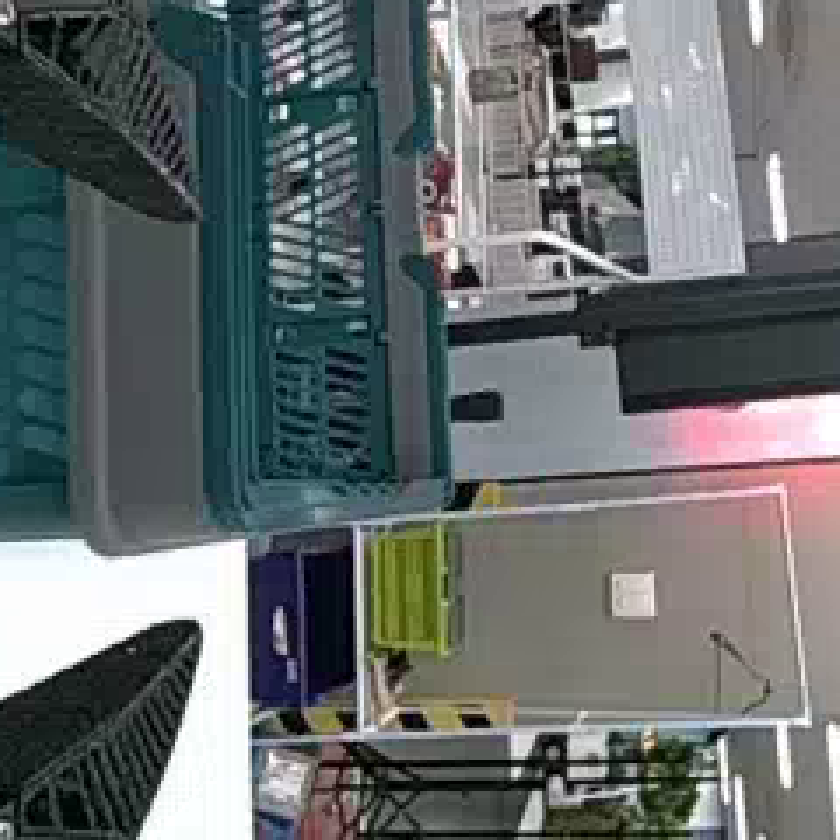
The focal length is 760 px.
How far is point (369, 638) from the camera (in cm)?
196.9
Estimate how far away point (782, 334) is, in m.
1.537
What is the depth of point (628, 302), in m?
1.522
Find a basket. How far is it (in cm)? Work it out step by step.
Location: (418, 551)
Opposite edges: (418, 530), (418, 649)
Size in the image = 649 - 530 = 119 px
Physical size ~ 30.5 cm
Distance = focal length * physical size / size in the image = 760 * 30.5 / 119 = 194.8 cm
